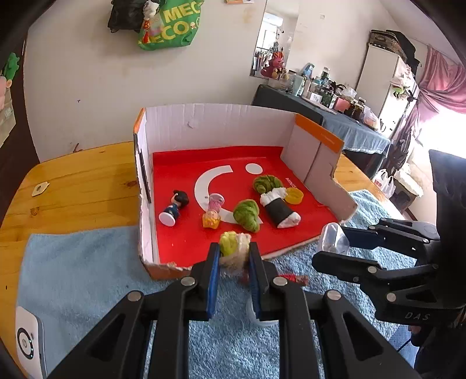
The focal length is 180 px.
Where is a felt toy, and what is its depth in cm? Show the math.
Location: (246, 209)
Opposite edges: (233, 216), (258, 215)
Span in pixels = √((258 - 233)² + (216 - 215)²) = 25 px
Real span ≈ 3.0 cm
Depth = focal length · real span / span in pixels = 180 · 3.0 / 25 = 21.6 cm
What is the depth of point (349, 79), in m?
1.26
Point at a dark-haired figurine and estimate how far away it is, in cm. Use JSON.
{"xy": [170, 213], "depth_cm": 20.4}
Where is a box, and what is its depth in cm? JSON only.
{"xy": [311, 152], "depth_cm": 29.4}
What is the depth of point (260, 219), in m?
0.24
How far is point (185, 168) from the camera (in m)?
0.29
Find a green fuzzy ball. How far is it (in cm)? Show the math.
Location: (264, 183)
Opposite edges: (253, 187), (278, 178)
Span in pixels = √((278 - 253)² + (187 - 178)²) = 27 px
Real span ≈ 4.1 cm
Depth = focal length · real span / span in pixels = 180 · 4.1 / 27 = 27.3 cm
